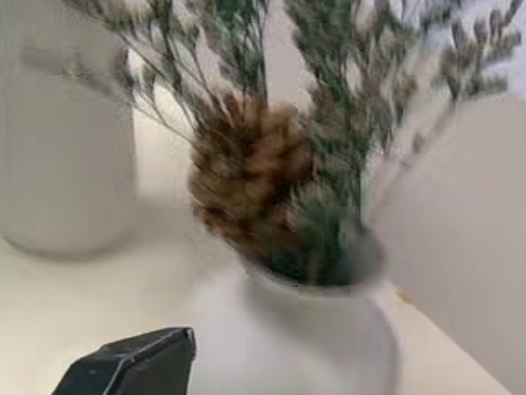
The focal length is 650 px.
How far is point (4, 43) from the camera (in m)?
0.302
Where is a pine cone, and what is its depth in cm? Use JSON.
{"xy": [249, 145], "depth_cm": 18.7}
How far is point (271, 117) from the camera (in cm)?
19.0
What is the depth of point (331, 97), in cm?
17.3
